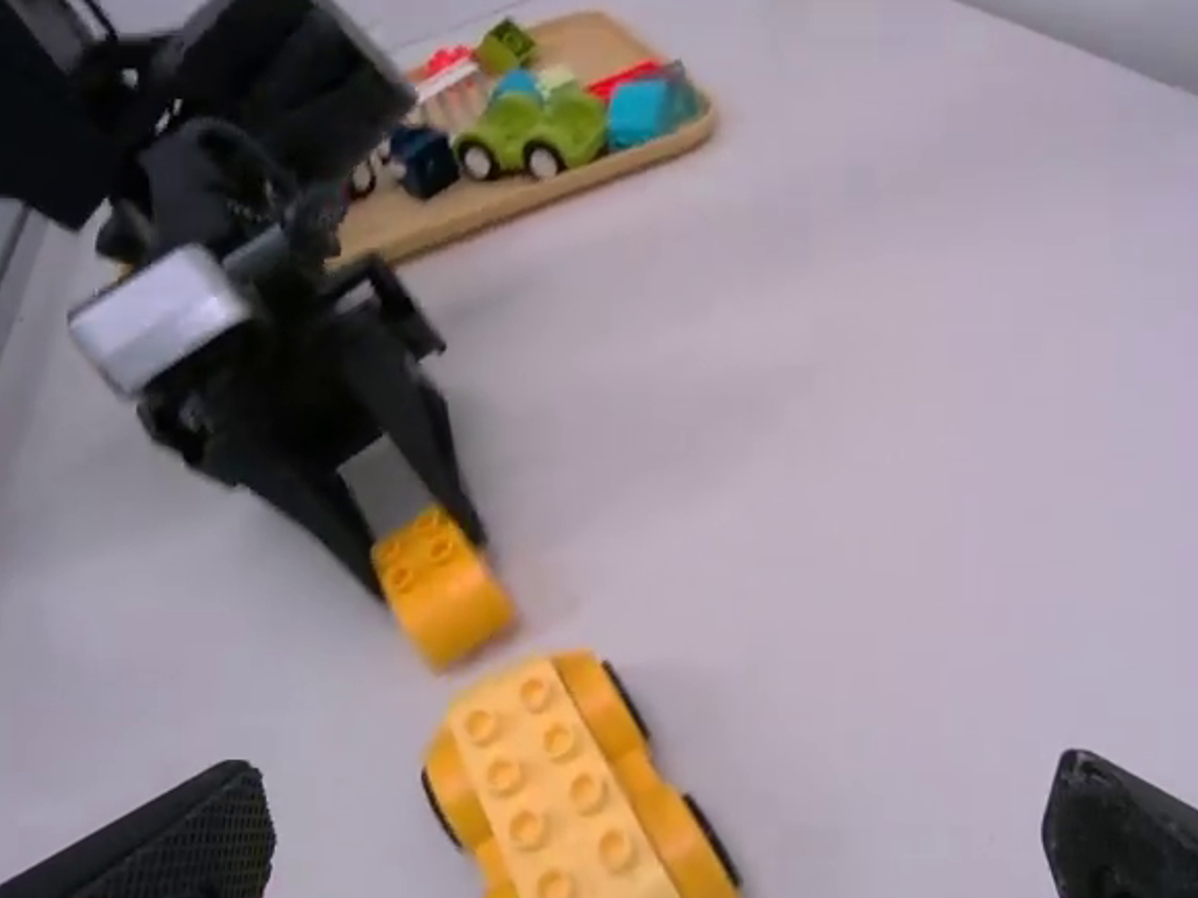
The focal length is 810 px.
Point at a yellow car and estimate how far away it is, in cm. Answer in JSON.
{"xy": [612, 882], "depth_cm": 18.3}
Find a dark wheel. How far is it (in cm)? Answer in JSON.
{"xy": [736, 878], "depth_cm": 20.7}
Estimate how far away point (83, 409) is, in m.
0.433
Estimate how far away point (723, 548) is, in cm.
28.6
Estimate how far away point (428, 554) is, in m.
0.274
